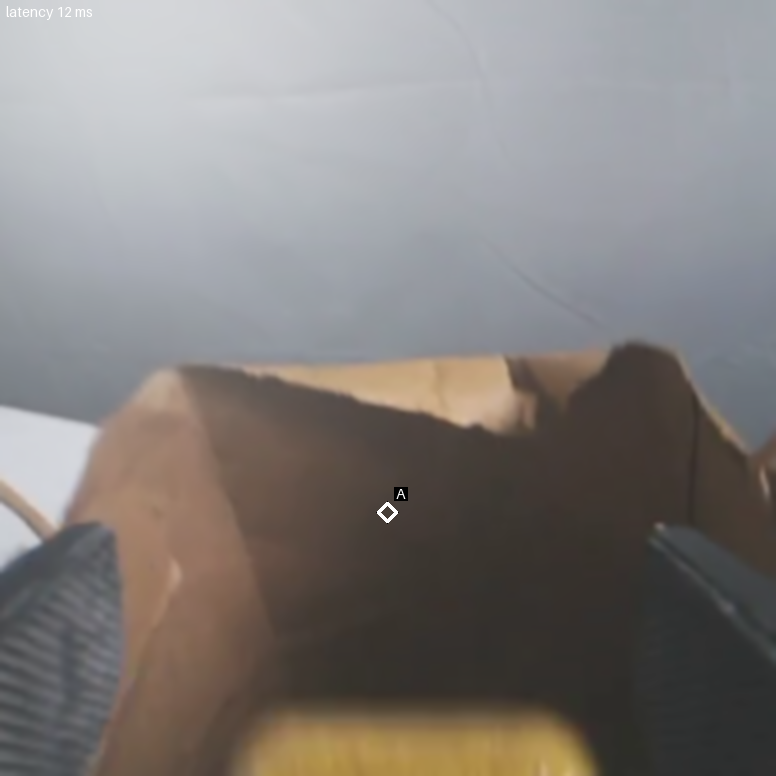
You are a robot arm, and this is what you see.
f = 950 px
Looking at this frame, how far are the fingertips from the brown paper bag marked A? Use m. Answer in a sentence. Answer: The fingertips are 0.185 meters from the brown paper bag marked A.
